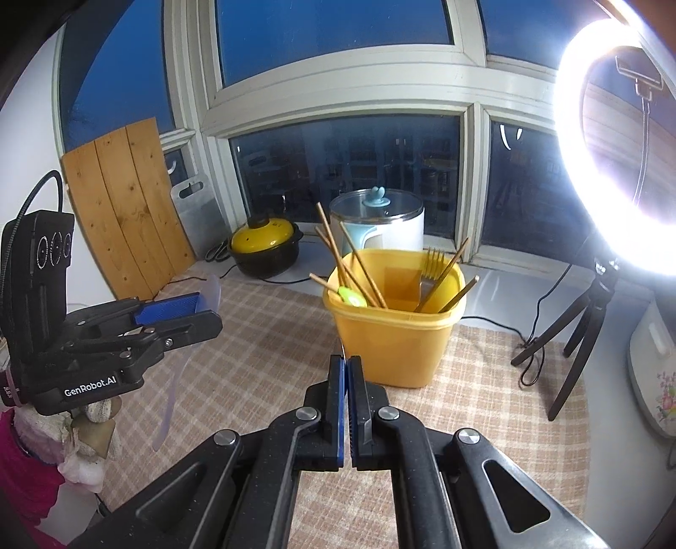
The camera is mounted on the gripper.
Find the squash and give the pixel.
There isn't a squash in this view.
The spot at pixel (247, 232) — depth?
20.9 inches
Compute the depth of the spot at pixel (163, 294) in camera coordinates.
22.0 inches
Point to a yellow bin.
(395, 334)
